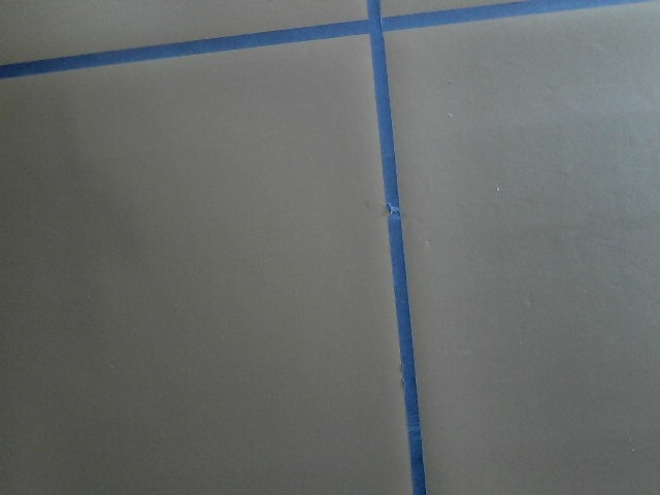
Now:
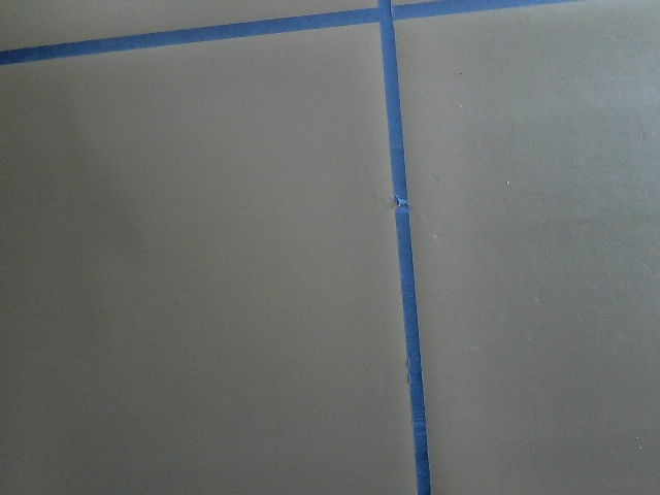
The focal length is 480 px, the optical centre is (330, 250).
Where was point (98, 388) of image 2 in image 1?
[96, 395]
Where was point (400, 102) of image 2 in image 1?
[391, 112]
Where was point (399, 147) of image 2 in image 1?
[391, 156]
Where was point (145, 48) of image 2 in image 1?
[141, 62]
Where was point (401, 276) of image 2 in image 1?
[394, 283]
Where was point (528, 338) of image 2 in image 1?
[520, 342]
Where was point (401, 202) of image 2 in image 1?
[393, 210]
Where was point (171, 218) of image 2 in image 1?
[167, 227]
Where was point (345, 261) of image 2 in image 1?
[339, 268]
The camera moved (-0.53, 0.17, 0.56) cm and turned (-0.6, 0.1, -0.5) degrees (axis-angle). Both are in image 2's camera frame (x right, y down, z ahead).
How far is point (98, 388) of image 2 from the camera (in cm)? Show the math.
In image 1: (96, 395)
Lens distortion: small
Corrected for the turn = (96, 395) rotated by (0.6, -0.1, 0.5) degrees = (94, 388)
Disparity in x = 94 - 98 = -4 px, too small to triangulate
Depth ~ 36.8 cm
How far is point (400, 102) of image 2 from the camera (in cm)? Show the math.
In image 1: (391, 112)
Lens distortion: small
Corrected for the turn = (391, 112) rotated by (0.6, -0.1, 0.5) degrees = (392, 107)
Disparity in x = 392 - 400 = -8 px, too small to triangulate
Depth ~ 34.2 cm
